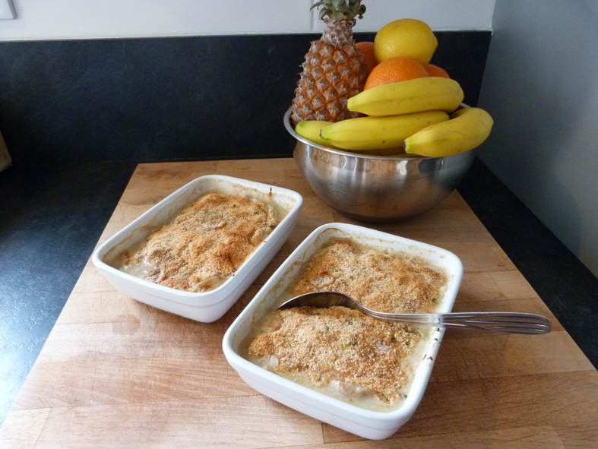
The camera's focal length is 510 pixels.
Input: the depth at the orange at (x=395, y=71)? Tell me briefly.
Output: 537 millimeters.
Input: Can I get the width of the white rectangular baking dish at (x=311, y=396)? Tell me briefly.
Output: Looks like 157 millimeters.
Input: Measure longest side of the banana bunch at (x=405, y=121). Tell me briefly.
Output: Roughly 200 millimeters at its longest.
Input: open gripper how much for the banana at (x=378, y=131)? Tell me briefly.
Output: I'd estimate 32 millimeters.
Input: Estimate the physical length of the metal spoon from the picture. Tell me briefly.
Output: 224 millimeters, roughly.
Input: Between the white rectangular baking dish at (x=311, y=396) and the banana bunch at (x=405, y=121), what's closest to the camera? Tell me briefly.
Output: Should be the white rectangular baking dish.
